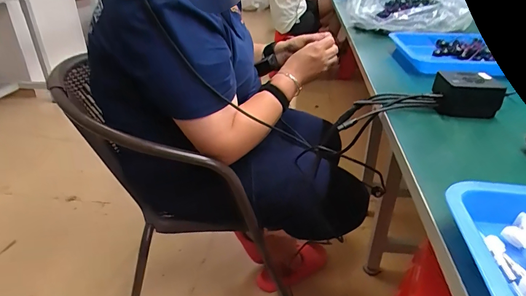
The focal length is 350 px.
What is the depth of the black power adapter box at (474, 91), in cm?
53.3
